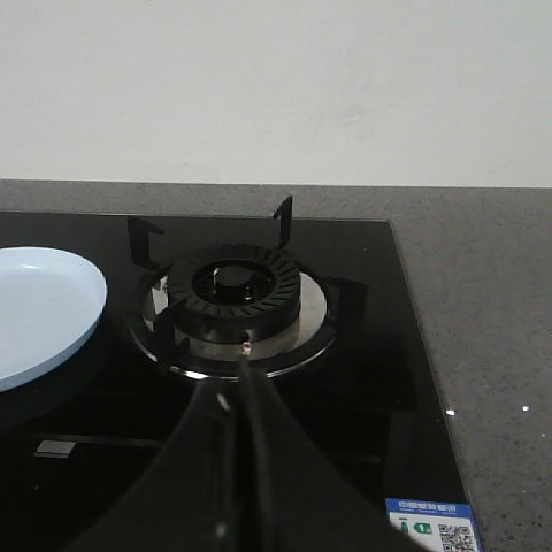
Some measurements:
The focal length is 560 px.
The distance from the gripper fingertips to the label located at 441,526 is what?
Around 9.6 in to the label located at 441,526.
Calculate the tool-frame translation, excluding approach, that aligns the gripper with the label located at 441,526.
Go 4.4 in to the right and 6.6 in down.
